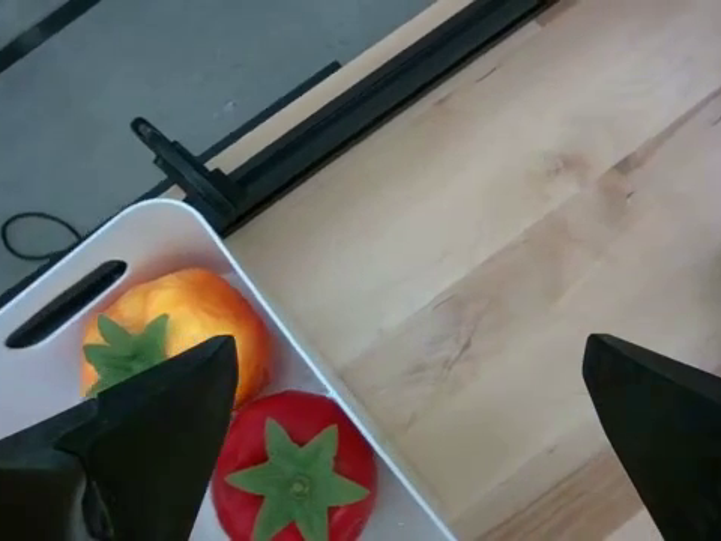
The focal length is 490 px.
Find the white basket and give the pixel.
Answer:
[196, 239]

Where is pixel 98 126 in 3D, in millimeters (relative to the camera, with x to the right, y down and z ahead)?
(-702, -384, 1305)

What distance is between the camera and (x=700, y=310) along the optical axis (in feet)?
0.747

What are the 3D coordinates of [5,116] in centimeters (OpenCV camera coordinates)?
(-99.5, -43.1, 136.5)

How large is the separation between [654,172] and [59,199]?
139.0 cm

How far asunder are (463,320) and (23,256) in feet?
4.436

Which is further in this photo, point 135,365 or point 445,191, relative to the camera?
point 445,191

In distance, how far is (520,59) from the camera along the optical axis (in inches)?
10.68

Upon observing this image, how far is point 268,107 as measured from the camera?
3.981 feet

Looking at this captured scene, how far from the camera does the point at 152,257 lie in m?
0.206

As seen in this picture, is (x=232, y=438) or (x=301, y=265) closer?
(x=232, y=438)

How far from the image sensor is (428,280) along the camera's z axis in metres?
0.249

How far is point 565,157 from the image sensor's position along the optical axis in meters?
0.255

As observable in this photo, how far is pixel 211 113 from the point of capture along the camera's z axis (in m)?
1.266

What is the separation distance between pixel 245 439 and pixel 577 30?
0.272 metres

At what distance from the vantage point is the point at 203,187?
0.238 metres

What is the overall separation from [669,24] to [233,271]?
27.0cm
